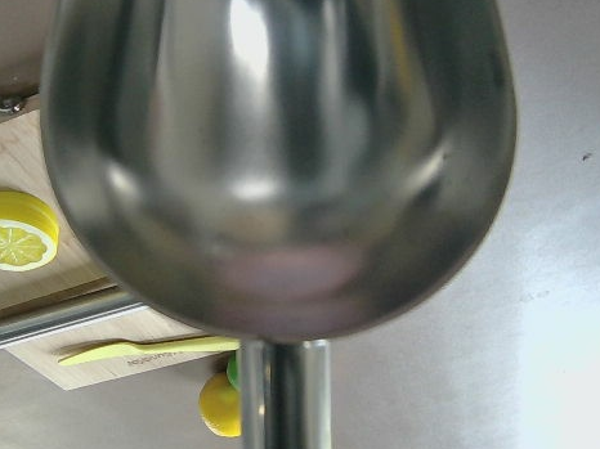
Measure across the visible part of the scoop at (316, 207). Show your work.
True size ≈ 9.6 cm
Endpoints: (62, 207), (497, 207)
Apparent size = 497 − 62 = 435 px
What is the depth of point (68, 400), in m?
0.679
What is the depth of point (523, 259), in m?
0.525
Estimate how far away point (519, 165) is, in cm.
43.3
